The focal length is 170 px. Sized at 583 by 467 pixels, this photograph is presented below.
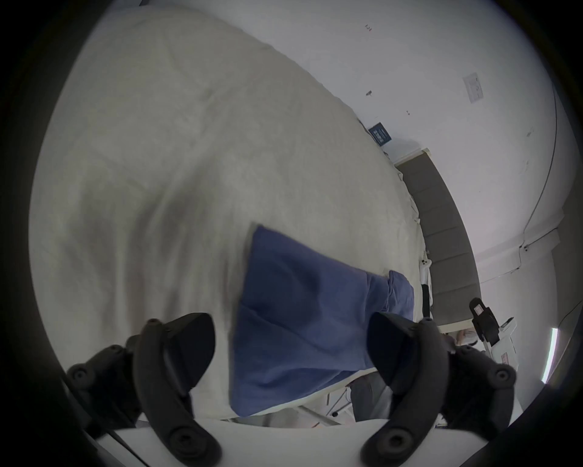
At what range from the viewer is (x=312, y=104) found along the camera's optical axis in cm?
37.2

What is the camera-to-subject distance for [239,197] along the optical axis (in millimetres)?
151

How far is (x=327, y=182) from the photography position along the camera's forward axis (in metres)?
0.270

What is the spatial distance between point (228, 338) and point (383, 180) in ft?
2.205

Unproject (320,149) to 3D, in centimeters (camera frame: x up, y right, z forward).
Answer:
(15.9, 5.4, 29.5)

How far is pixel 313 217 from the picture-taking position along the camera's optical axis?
8.56 inches

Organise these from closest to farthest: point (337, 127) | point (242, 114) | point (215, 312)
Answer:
1. point (215, 312)
2. point (242, 114)
3. point (337, 127)

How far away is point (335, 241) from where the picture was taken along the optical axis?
0.239 meters

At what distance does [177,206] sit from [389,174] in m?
0.879

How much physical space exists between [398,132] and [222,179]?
4.346 feet

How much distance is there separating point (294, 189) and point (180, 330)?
0.185 m

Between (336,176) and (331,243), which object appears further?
(336,176)

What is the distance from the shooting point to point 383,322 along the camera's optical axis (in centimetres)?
8.0

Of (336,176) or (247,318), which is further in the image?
(336,176)

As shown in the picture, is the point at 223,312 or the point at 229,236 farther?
the point at 229,236

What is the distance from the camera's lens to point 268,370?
0.369ft

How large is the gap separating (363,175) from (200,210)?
1.377 ft

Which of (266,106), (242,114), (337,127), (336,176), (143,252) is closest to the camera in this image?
(143,252)

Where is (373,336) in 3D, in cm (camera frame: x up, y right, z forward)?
(-6.2, 4.9, 8.5)

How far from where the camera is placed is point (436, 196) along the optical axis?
77.8cm

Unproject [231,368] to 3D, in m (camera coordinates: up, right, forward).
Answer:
(-0.103, -0.046, 0.100)

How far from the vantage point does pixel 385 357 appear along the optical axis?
2.60 inches

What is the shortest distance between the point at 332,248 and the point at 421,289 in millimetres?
663
